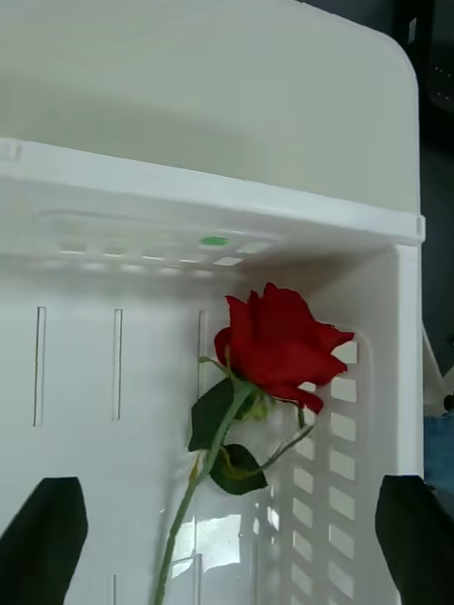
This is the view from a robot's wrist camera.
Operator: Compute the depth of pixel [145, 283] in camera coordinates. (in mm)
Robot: The depth is 258 mm.
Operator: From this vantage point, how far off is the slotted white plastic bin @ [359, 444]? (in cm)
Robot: The depth is 23.2 cm.
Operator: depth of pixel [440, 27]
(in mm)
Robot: I'd estimate 1221 mm.
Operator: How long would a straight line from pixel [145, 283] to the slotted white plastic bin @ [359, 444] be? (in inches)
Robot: Looks like 6.9 in.
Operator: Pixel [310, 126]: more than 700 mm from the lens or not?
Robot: no
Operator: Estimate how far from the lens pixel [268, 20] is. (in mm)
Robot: About 311 mm from the camera.
